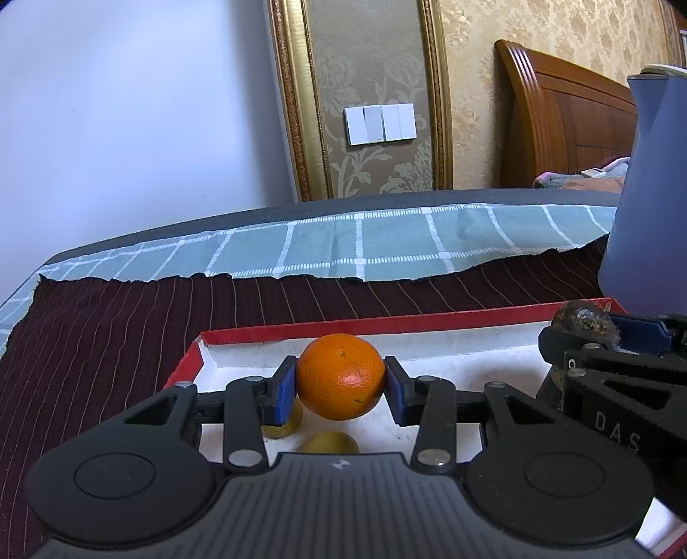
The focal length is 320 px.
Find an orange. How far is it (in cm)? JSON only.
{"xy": [339, 369], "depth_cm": 13.0}
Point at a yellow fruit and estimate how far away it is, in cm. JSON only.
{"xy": [327, 441], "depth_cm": 14.7}
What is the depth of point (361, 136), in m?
0.68
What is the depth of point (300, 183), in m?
0.70
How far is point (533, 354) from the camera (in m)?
0.20
